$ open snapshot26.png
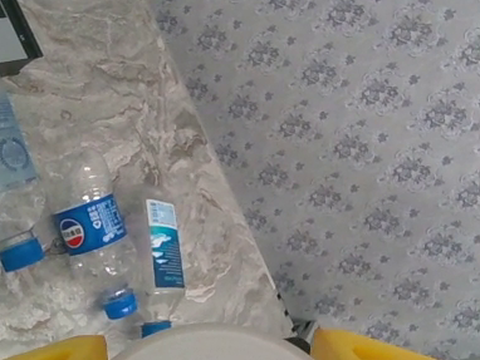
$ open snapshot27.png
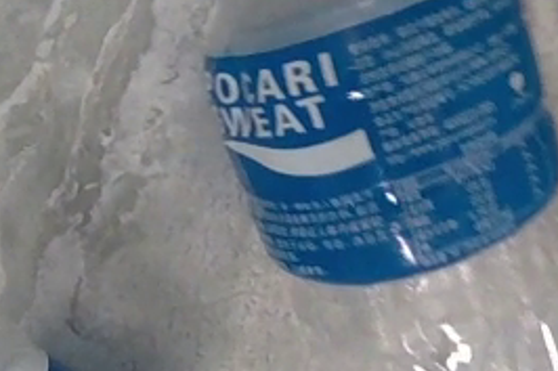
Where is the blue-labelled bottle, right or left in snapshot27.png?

right

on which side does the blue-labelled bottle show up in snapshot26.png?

left

